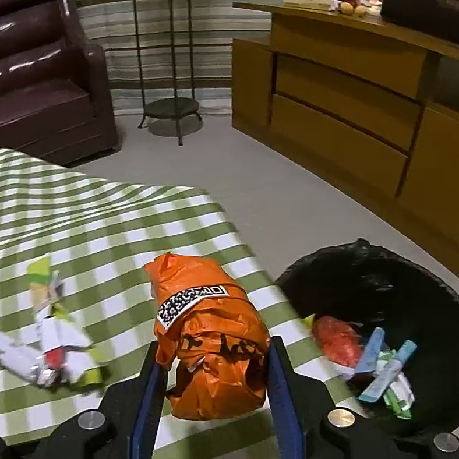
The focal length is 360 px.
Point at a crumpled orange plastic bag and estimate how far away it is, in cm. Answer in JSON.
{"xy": [210, 338], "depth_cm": 9.5}
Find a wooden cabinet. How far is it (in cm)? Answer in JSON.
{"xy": [385, 122], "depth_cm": 99.4}
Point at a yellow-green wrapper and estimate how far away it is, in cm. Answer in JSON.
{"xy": [62, 332], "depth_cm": 17.5}
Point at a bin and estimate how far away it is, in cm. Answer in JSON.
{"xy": [431, 291], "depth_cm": 33.2}
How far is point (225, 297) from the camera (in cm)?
10.5
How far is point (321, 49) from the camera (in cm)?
103.3
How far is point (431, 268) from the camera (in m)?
1.020
